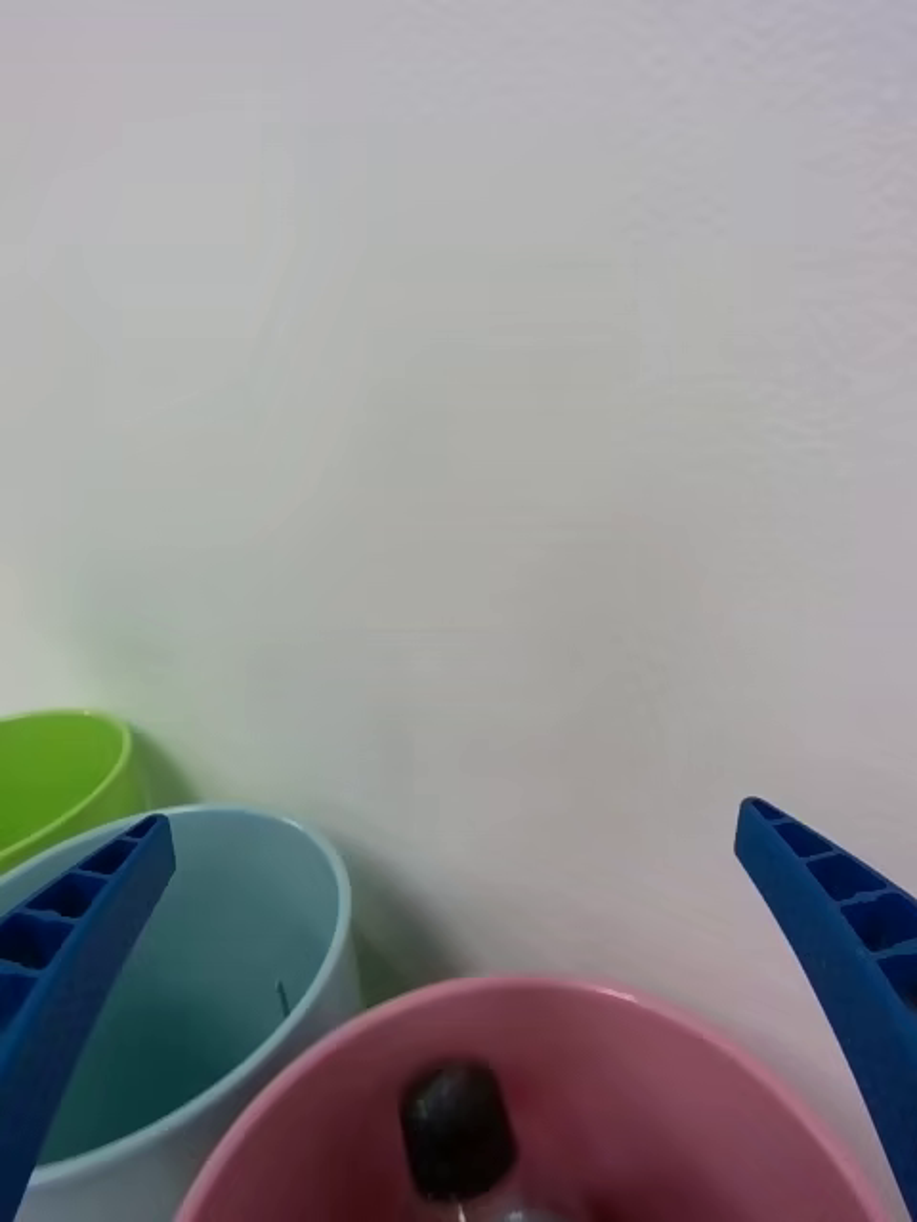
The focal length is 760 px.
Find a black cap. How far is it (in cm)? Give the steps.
Pixel: (455, 1127)
Edge pixels: (406, 1147), (509, 1121)
Apparent span = √((509 − 406)² + (1147 − 1121)²) = 106 px
Actual span ≈ 3.4 cm
Depth = focal length × actual span / apparent span = 760 × 3.4 / 106 = 24.4 cm
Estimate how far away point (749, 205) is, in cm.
16.2
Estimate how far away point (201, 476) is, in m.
0.313
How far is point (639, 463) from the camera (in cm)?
19.8
